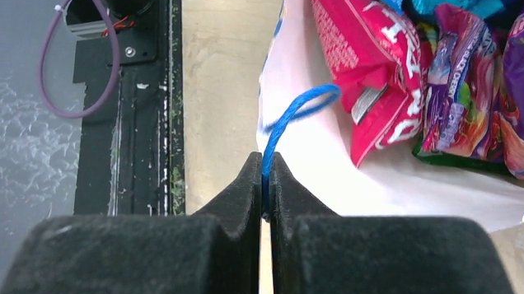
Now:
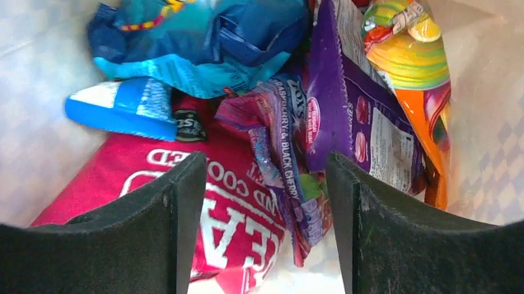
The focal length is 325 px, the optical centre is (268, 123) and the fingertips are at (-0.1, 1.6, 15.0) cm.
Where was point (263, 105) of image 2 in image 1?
[467, 22]
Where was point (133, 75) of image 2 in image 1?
out of view
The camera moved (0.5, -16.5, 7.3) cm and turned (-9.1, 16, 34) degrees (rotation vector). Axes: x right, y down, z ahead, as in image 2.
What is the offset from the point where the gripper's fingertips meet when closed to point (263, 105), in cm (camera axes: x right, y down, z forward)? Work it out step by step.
In image 1: (467, 22)
Lens distortion: small
Without the rotation = (467, 22) rotated by (9.1, -16, -34) degrees = (274, -93)
Parallax in y = -93 - 105 = -198 px
Pixels from centre = -93 - 123 = -216 px
Depth = (focal length * move down - pixels from centre * move ahead) / parallax = (325 * (-16.5) - (-216) * 7.3) / (-198) = (-5362.5 - (-1576.8)) / (-198) = -3785.7 / (-198) = 19.1 cm
Right of the camera = (x - centre x) * depth / focal length = (263 - 268) * 19.1 / 325 = -0.3 cm
Down from the camera = (y - centre y) * depth / focal length = (105 - 123) * 19.1 / 325 = -1.1 cm
Offset = (right, down, depth) - fingertips = (-0.3, -1.1, 19.1) - (-0.1, 1.6, 15.0) = (-0.2, -2.7, 4.1) cm
Between the fingers? no
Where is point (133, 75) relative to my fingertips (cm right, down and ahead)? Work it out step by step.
In image 1: out of view, so can't triangulate
Depth ~ 19.0 cm
Right of the camera = (x - centre x) * depth / focal length = (133 - 268) * 19.0 / 325 = -7.9 cm
Down from the camera = (y - centre y) * depth / focal length = (75 - 123) * 19.0 / 325 = -2.8 cm
Offset = (right, down, depth) - fingertips = (-7.9, -2.8, 19.0) - (-0.1, 1.6, 15.0) = (-7.8, -4.4, 4.0) cm
Between the fingers? no
